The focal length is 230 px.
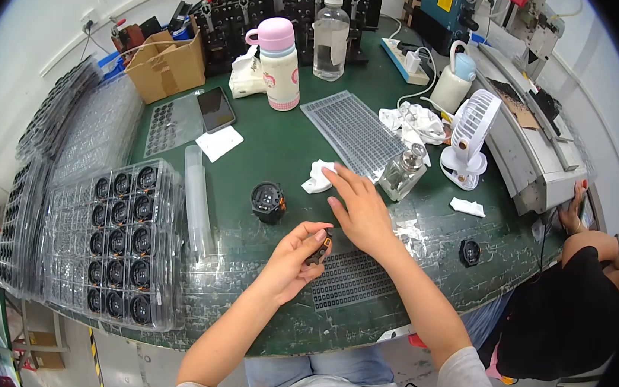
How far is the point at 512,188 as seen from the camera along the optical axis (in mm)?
382

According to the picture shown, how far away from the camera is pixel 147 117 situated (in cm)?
51.1

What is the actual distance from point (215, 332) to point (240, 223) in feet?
0.629

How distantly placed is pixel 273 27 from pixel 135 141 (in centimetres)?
45.6

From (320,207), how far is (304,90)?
422 mm

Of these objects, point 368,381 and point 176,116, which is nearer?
point 368,381

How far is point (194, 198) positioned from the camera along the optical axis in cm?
37.8

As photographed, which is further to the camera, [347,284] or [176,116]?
[176,116]

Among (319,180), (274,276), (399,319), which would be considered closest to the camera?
(274,276)

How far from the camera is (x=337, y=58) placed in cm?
49.3

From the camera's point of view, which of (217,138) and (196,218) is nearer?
(196,218)

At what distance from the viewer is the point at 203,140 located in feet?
1.525

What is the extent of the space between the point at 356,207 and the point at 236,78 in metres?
0.416

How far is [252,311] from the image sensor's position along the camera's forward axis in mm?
263

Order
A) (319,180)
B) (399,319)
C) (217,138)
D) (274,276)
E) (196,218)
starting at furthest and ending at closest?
(217,138), (319,180), (196,218), (399,319), (274,276)

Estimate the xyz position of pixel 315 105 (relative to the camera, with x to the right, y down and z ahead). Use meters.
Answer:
(0.015, -0.206, 0.508)

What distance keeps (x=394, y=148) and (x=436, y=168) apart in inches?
4.24

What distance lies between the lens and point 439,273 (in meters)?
0.347

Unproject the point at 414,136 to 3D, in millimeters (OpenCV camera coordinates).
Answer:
(235, -128, 462)

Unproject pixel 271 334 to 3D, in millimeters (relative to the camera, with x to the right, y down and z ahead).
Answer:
(-57, 219, 304)

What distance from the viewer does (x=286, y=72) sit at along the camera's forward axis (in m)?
0.400

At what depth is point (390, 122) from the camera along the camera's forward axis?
1.603 ft

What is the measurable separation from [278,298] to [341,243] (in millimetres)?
149
